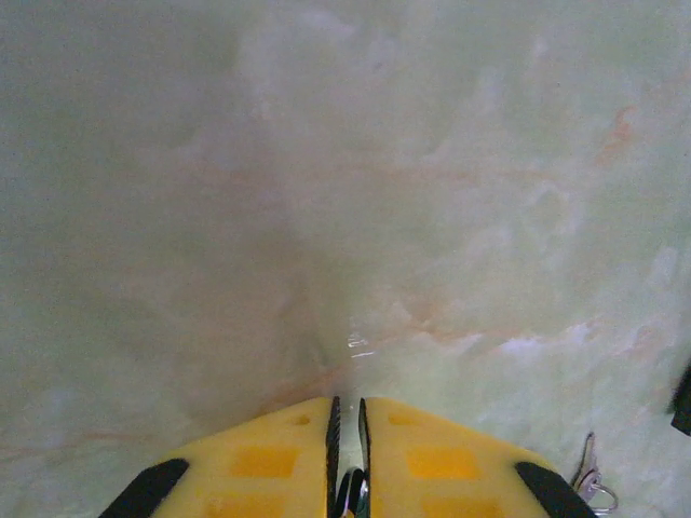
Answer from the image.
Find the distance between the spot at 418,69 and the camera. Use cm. The depth is 7.4 centimetres.
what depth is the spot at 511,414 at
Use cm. Roughly 12.6 centimetres.
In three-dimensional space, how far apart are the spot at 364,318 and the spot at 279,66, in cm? roughly 5.0 centimetres
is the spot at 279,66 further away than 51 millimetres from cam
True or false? true
